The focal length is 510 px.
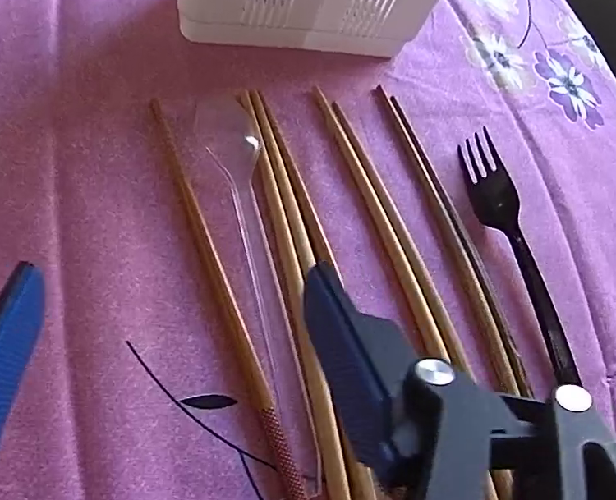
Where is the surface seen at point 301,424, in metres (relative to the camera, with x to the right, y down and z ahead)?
(0.000, 0.069, 0.193)

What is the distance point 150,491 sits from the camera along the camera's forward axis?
0.543ft

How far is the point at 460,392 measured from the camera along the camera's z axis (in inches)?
3.15

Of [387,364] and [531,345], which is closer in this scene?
[387,364]

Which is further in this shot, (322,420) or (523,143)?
(523,143)

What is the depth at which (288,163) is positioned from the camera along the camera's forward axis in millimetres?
229

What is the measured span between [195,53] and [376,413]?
214 mm

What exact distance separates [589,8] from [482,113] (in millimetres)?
570

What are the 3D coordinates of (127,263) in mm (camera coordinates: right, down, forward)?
(-70, 7, 191)

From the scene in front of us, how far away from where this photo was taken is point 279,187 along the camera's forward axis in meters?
0.224

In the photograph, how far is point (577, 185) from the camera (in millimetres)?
298

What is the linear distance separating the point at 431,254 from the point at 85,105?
0.178 m

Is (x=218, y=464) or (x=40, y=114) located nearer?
(x=218, y=464)

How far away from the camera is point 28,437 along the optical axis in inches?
6.16

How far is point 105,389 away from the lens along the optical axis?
0.565ft

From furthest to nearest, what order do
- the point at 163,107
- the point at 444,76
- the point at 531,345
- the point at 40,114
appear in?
the point at 444,76 > the point at 531,345 > the point at 163,107 > the point at 40,114

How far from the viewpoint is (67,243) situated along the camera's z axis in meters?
0.185

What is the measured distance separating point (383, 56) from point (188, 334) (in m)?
0.192

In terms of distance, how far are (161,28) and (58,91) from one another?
6.8 cm

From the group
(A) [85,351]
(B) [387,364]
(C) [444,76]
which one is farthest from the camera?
(C) [444,76]

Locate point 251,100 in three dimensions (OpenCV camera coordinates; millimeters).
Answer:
(-26, -72, 238)

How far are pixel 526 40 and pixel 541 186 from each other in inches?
5.22

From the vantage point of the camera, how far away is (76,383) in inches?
6.68
